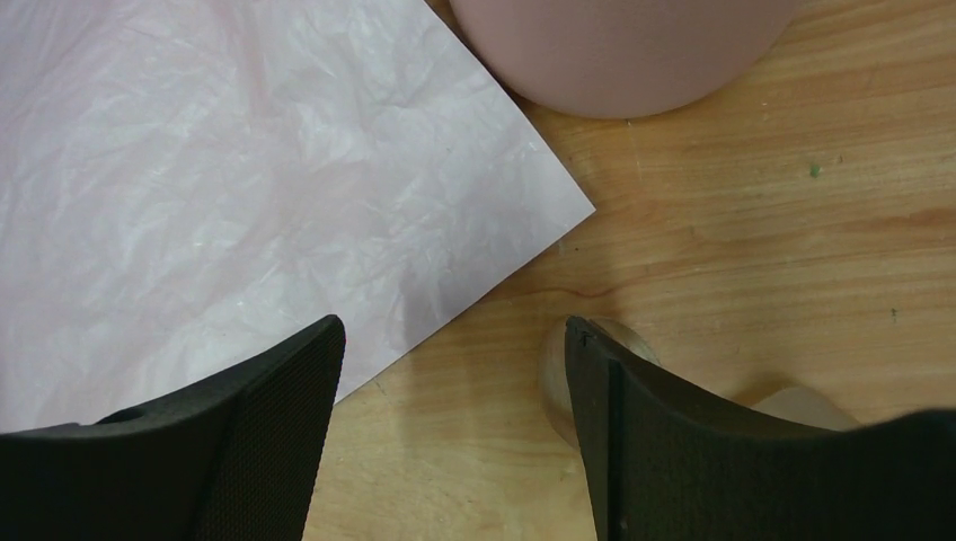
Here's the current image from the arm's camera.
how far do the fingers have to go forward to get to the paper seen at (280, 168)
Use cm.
Still 8.1 cm.
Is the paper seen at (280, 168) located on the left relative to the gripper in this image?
Yes
